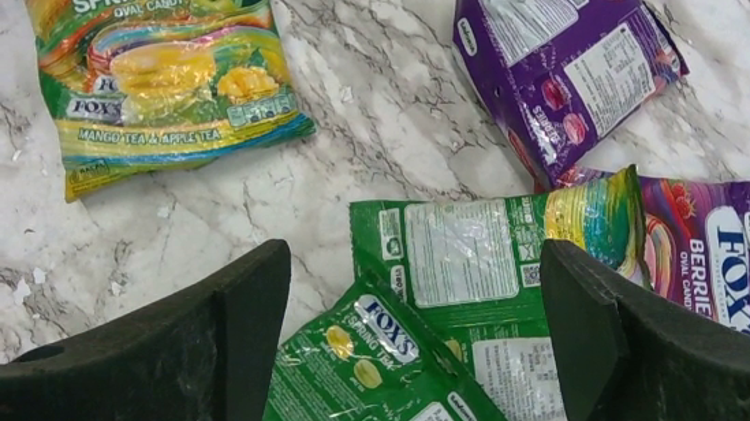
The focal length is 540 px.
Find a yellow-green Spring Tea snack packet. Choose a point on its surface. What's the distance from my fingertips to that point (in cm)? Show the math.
Where the fingertips would meet: at (415, 249), depth ~ 14.9 cm
Yellow-green Spring Tea snack packet: at (165, 71), depth ~ 28.3 cm
Forward = object depth - fingertip depth = 28.3 - 14.9 = 13.4 cm
Right of the fingertips ~ -13.8 cm
Down from the fingertips ~ -7.7 cm
Straight-line distance = sqrt(forward**2 + right**2 + down**2) = sqrt(13.4**2 + (-13.8)**2 + (-7.7)**2) = 20.7 cm
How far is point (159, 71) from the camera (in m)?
0.282
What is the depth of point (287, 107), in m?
0.294
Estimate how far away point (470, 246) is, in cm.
29.1
